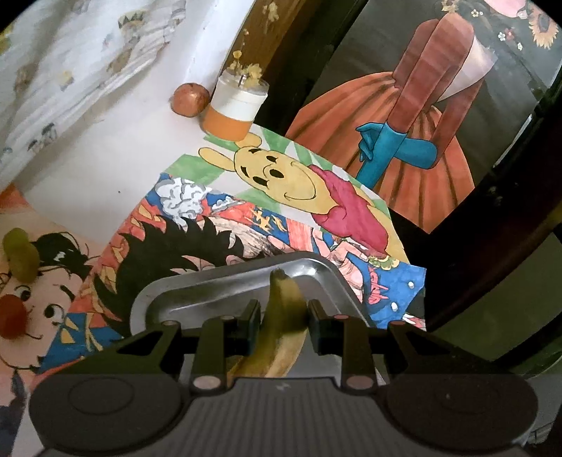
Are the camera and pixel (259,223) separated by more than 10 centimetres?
yes
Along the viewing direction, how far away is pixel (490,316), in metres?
Estimated at 0.628 metres.
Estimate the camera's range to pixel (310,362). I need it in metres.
Close to 0.203 metres.
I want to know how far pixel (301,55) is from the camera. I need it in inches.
The depth is 20.9 inches.
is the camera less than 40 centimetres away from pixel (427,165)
no
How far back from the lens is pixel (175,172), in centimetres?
About 28.6 centimetres from the camera.
